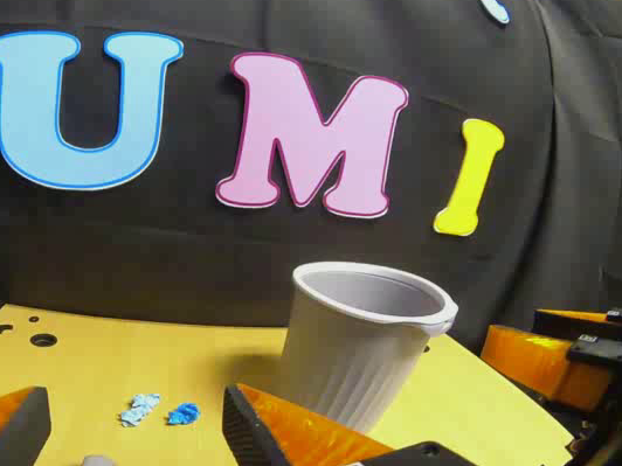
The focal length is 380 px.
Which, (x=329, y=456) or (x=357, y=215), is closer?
(x=329, y=456)

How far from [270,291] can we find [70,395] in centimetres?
45.4

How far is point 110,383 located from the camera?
0.498 meters

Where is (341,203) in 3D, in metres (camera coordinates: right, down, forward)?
(0.062, -0.062, 0.727)

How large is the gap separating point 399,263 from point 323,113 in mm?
376

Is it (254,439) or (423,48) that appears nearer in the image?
(254,439)

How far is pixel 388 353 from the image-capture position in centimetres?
42.4

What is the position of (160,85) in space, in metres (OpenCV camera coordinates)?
(-0.223, -0.274, 0.527)

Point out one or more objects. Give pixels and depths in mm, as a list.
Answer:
- wooden desktop (140,356): 604 mm
- grey ribbed garbage bin (360,342): 423 mm

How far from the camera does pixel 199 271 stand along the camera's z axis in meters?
0.695

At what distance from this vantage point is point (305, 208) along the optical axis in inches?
28.40

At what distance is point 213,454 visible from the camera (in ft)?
1.395

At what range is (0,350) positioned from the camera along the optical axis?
17.96 inches

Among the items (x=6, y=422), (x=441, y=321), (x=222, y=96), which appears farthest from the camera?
(x=222, y=96)

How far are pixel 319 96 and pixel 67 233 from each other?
542mm

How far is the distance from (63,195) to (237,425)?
0.583 metres

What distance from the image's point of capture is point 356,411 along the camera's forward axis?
1.504 ft

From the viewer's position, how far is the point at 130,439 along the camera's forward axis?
1.310ft
